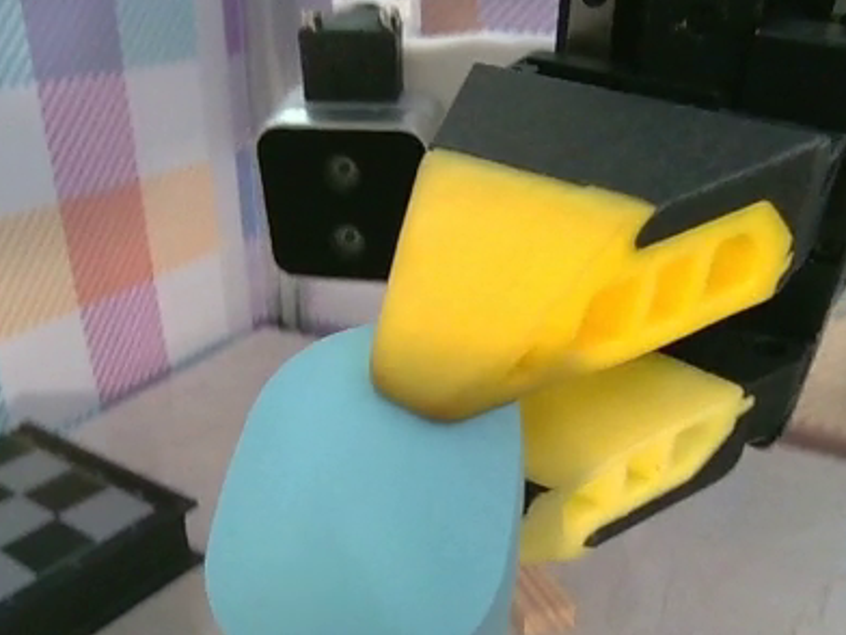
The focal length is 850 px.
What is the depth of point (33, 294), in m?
0.664
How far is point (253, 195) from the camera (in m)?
0.859
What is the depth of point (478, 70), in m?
0.140
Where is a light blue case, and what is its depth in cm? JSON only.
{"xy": [359, 571], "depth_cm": 10.4}
